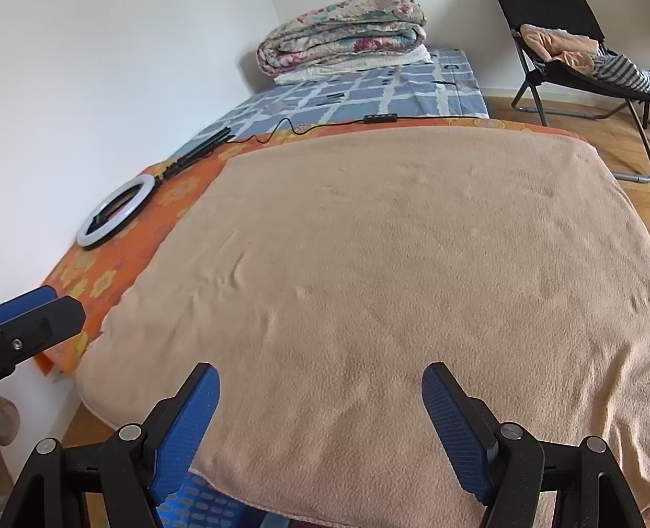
The estimated depth of the point at column 462, row 268 from the camera is 267 millimeters.
Relative to the camera, the point at column 514, row 60 sits at a depth of 1197 millimeters.
From where the picture was taken, the point at column 241, row 242 is about 380 millimeters away.
The point at column 444, row 398 appears at a camera distance of 90 millimeters.
Of the point at column 471, row 59 and the point at column 236, row 123, the camera is farther from the point at column 471, row 59.
The point at column 475, row 507 lies at roughly 137 millimeters from the camera.
